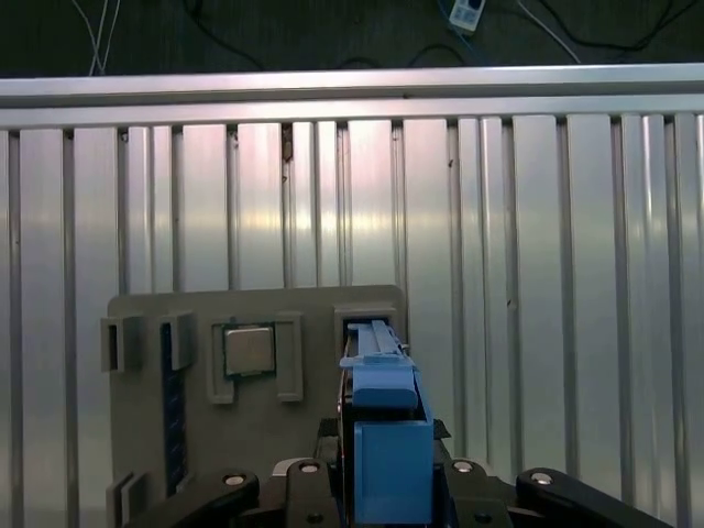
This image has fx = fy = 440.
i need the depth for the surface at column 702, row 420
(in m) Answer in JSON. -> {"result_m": 0.311}
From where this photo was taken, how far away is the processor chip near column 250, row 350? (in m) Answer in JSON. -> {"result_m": 0.294}
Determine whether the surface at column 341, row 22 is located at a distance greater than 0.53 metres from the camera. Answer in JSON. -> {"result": true}
